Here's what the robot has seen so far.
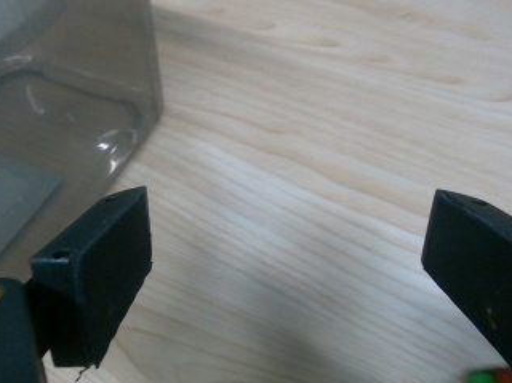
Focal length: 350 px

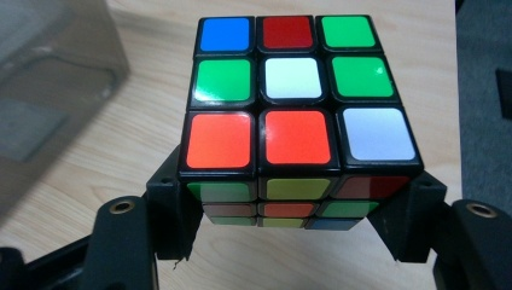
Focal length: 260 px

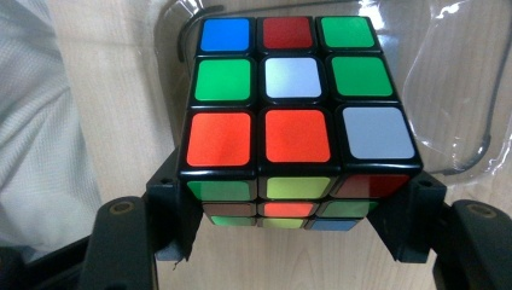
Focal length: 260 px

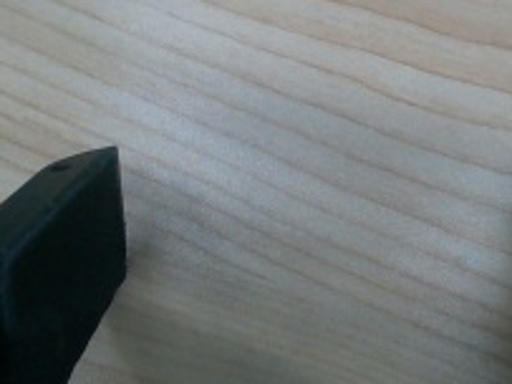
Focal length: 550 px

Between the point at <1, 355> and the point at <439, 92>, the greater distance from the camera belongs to the point at <439, 92>.
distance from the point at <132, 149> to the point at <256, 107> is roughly 2.7 cm
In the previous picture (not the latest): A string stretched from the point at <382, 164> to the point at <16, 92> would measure 25.4 cm.
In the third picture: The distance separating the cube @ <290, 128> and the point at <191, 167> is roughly 2.8 cm.
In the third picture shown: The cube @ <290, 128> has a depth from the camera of 7.2 cm.
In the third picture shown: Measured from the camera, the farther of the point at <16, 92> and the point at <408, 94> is the point at <16, 92>.
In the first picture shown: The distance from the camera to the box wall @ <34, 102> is 20.8 cm.
